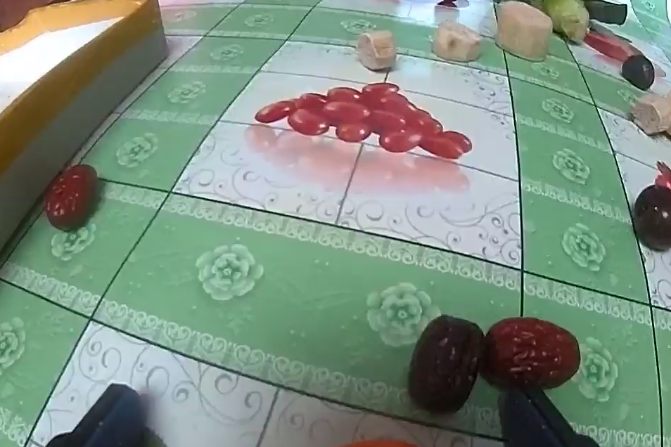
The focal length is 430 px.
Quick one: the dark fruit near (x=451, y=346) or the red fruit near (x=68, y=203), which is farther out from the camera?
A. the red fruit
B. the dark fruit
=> A
